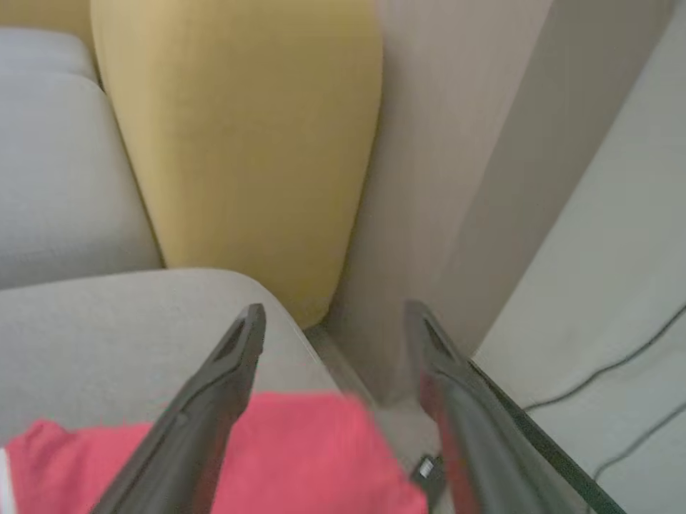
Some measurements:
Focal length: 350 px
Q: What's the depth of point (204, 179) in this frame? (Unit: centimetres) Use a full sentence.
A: Point (204, 179) has a depth from the camera of 44.8 cm.
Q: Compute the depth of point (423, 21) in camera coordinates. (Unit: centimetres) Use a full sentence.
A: By my estimate, point (423, 21) is 45.0 cm from the camera.
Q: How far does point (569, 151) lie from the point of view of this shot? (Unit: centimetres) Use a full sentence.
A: The depth of point (569, 151) is 44.5 cm.
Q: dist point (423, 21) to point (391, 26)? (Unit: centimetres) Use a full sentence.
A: Point (423, 21) and point (391, 26) are 4.9 cm apart.
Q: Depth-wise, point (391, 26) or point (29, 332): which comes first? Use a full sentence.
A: Between point (391, 26) and point (29, 332), the one more in the foreground is point (29, 332).
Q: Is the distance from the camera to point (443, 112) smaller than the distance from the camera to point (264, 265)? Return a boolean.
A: true
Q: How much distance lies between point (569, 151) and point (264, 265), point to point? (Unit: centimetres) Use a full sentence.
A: Taking depth into account, point (569, 151) and point (264, 265) are 43.1 cm apart.
